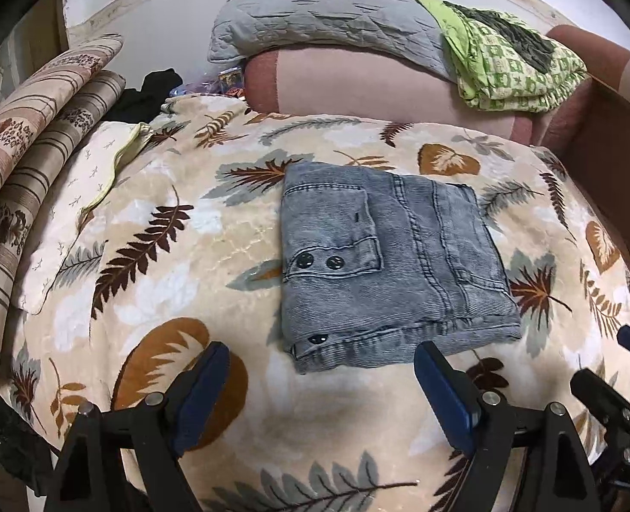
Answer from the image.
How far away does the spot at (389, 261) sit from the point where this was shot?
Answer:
20.2 centimeters
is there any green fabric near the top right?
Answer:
yes, there's a green patterned cloth up there.
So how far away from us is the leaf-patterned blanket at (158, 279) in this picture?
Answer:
24.0 centimeters
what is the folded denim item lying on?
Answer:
a leaf-print blanket
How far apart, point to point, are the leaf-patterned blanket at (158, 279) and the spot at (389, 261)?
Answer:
22.6 centimeters
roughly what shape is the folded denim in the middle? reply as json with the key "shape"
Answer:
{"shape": "rectangular"}
